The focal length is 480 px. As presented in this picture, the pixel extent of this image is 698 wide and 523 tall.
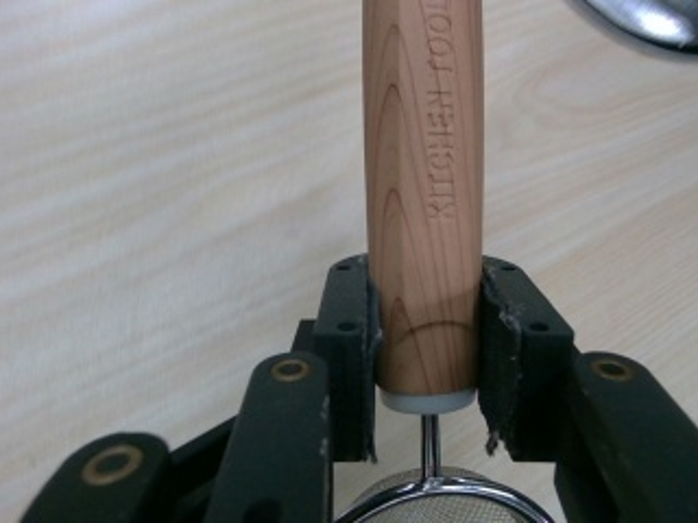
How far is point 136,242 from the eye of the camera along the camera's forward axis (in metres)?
0.163

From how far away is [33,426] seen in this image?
14.5 centimetres

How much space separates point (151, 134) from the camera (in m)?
0.174

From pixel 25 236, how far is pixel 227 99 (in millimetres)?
82

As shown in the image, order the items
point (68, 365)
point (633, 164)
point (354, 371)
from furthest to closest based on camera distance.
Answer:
point (633, 164) > point (68, 365) > point (354, 371)

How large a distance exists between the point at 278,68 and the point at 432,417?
0.495ft

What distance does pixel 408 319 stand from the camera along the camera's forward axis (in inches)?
3.62

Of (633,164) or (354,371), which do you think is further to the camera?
(633,164)

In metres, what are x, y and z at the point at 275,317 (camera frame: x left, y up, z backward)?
(0.025, -0.019, -0.164)

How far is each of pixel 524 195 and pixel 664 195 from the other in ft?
0.233

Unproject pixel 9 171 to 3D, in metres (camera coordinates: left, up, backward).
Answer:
(0.111, 0.030, -0.163)

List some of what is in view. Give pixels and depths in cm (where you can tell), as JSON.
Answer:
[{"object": "wooden handle", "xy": [424, 197], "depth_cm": 9.0}, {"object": "mesh bowl", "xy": [446, 493]}]

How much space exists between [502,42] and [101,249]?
0.616 feet

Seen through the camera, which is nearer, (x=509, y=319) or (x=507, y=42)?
(x=509, y=319)

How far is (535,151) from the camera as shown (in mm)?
200

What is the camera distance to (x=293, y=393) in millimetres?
67

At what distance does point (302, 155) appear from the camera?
0.181 metres

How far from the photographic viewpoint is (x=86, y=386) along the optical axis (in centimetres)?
15.0
